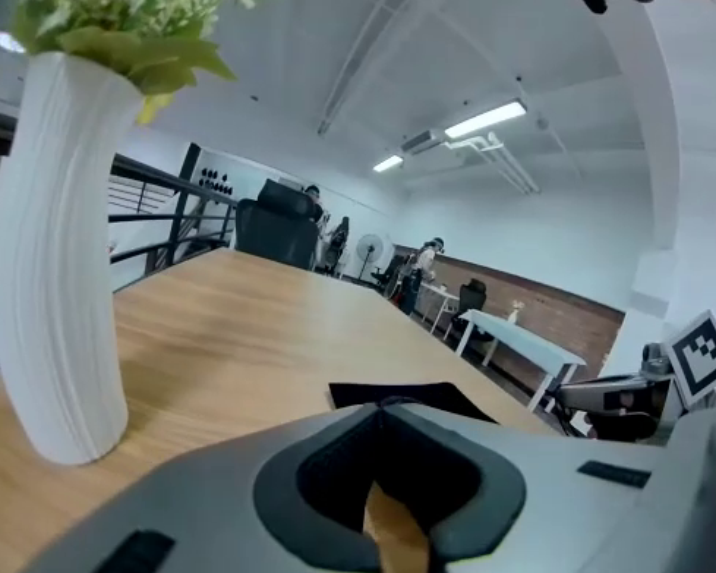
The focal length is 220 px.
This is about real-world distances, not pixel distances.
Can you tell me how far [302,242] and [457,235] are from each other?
3572 millimetres

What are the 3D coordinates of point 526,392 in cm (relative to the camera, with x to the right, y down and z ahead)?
(211.8, 133.4, 217.5)

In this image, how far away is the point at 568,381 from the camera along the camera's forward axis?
175.9 centimetres

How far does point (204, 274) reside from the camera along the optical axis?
1.745 feet

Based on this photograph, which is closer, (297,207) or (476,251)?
(297,207)

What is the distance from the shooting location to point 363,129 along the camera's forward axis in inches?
165.60

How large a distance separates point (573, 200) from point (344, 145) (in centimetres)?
505.3

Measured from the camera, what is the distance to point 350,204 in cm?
567.4

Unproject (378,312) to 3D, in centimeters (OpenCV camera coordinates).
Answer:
(7.2, 9.4, 77.8)

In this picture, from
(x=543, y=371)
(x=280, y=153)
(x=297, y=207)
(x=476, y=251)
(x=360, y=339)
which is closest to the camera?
(x=360, y=339)

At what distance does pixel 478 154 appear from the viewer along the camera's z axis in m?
3.101

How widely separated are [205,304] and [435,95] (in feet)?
12.180

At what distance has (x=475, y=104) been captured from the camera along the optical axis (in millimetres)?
2263

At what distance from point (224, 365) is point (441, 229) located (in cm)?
480.1

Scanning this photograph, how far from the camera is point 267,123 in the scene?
14.809 ft

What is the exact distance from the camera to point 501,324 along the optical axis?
202.9 cm

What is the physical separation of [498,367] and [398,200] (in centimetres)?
494.8

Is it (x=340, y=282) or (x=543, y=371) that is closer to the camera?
(x=340, y=282)

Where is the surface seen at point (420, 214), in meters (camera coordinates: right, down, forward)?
(1.549, -1.807, 5.254)

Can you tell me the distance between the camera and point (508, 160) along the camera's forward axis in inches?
90.15

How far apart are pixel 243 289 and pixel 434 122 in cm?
402.9

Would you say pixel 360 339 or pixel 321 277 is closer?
pixel 360 339

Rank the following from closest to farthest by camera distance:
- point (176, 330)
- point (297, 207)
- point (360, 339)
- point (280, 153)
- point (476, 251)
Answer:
point (176, 330)
point (360, 339)
point (297, 207)
point (476, 251)
point (280, 153)
